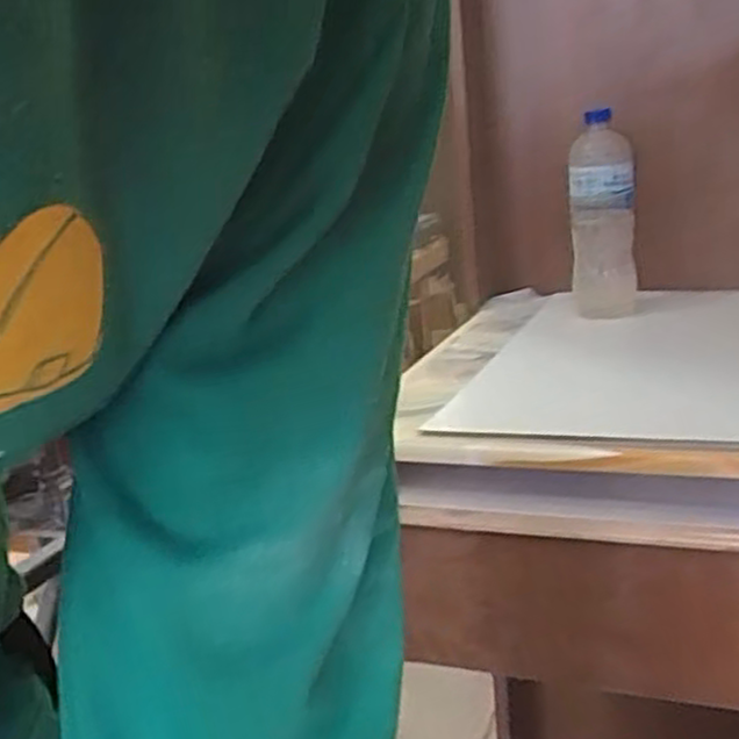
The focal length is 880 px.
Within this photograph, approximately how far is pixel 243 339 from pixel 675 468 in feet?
1.74

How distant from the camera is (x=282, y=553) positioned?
0.27 meters

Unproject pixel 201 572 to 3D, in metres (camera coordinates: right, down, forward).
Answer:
(-0.050, 0.061, 0.263)

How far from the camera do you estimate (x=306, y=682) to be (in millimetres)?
291

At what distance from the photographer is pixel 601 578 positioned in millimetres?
730

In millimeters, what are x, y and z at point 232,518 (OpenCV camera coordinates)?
(-40, 44, 257)

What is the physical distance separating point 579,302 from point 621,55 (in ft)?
1.16

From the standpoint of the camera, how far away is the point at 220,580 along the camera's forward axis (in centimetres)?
26.4

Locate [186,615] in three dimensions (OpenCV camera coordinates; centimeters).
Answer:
(-5.6, 7.5, 26.8)

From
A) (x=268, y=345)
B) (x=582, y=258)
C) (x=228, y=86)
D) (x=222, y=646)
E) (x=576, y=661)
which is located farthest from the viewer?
(x=582, y=258)

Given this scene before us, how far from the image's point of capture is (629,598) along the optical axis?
709mm

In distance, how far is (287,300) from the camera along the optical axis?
0.786ft

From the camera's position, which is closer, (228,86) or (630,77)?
(228,86)

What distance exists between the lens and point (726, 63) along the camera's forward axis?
3.772 ft

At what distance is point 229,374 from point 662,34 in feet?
3.69

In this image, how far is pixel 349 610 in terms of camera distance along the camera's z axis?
29.7 cm

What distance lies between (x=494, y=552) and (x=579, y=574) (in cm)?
7.9

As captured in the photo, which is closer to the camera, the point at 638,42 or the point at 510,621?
the point at 510,621

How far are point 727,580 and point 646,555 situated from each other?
0.07 m

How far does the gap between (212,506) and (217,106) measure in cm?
12.0

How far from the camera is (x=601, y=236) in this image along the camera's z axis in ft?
3.65

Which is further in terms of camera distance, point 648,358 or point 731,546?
point 648,358

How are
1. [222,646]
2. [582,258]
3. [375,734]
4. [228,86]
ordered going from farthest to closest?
[582,258], [375,734], [222,646], [228,86]
